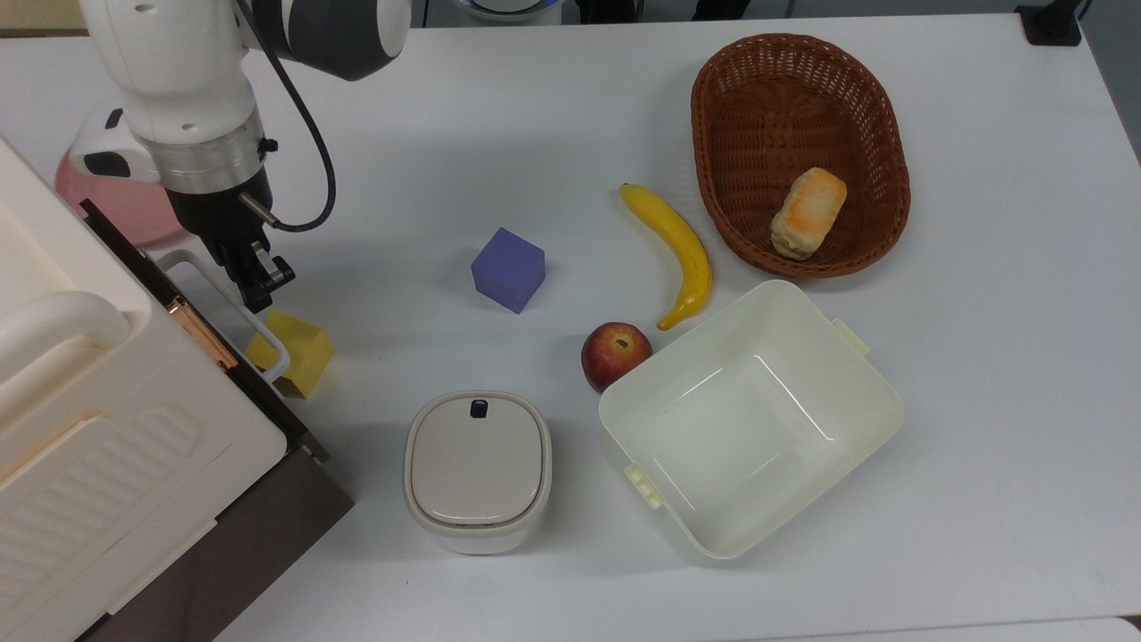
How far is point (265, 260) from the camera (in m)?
0.651
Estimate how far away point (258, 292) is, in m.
0.672
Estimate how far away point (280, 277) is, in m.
0.655
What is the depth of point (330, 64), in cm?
56.0
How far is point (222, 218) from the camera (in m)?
0.605
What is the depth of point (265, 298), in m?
0.728
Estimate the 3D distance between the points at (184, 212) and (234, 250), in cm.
6.0
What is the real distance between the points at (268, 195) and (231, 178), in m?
0.060
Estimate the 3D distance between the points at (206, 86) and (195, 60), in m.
0.021
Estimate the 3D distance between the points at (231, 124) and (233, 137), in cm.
1.1
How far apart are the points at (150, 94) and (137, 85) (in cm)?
0.9
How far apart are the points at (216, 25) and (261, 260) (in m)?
0.207
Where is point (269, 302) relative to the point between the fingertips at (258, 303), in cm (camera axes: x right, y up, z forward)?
1.4, 0.1, -1.1
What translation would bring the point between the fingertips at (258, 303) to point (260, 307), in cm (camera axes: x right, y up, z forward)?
0.9, -0.4, -1.8
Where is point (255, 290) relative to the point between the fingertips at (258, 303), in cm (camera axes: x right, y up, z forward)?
2.3, 1.0, -6.8
